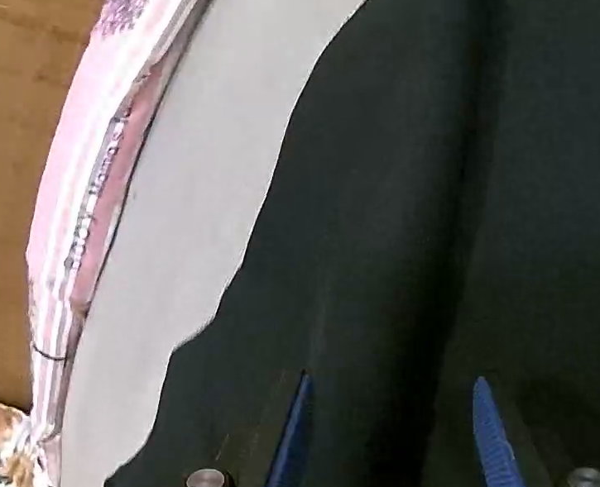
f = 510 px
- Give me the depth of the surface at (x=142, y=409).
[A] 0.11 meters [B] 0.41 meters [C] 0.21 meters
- B
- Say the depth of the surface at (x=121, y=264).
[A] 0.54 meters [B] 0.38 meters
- A
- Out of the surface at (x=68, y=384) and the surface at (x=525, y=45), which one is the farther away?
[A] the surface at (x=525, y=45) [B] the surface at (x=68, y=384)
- B
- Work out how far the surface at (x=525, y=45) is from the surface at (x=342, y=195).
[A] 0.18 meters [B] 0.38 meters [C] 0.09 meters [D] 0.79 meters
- C
